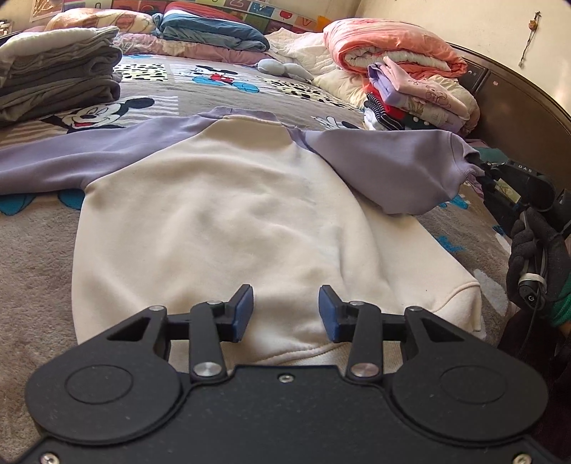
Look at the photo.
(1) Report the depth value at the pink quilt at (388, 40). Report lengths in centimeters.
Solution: Close to 78.6 centimeters.
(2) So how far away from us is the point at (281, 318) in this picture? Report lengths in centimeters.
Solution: Close to 15.4 centimeters.
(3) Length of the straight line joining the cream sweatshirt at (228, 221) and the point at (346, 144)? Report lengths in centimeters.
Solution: Looks like 18.6 centimeters.
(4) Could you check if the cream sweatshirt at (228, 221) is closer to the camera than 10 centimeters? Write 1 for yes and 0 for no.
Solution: 0
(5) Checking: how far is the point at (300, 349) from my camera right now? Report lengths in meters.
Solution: 0.143 meters, roughly.
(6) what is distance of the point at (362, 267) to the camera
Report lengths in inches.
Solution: Close to 7.9 inches.
